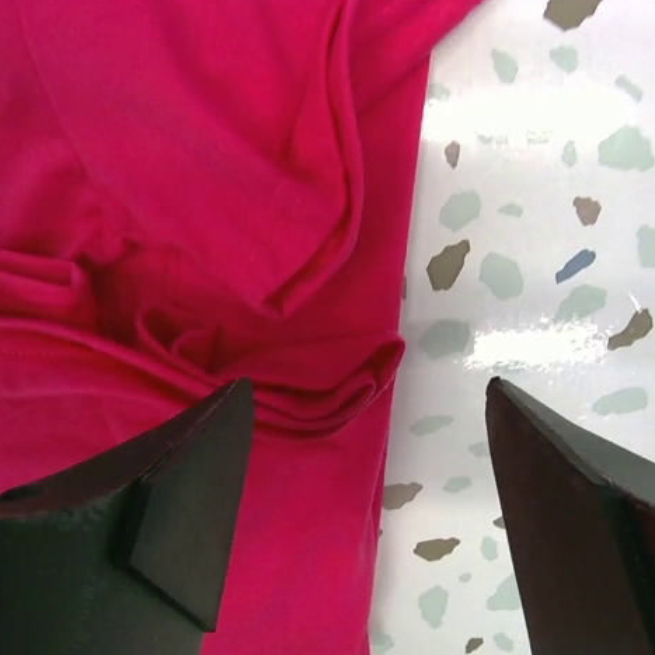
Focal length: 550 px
end effector tip to the pink cloth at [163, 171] distance: 94 mm
